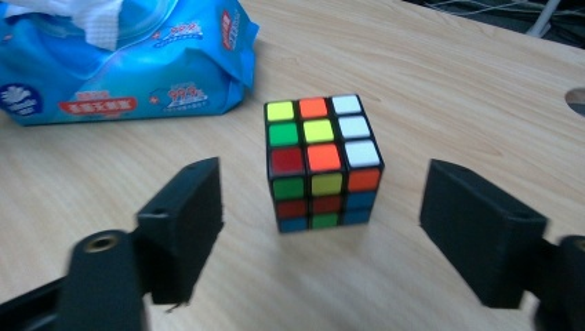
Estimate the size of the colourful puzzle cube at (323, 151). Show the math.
True size ≈ 7.3 cm
Edges: (317, 98), (332, 225)
Apparent size = √((332 − 317)² + (225 − 98)²) = 128 px
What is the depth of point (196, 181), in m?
0.082
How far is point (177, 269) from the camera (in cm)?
6.9
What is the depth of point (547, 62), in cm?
27.8
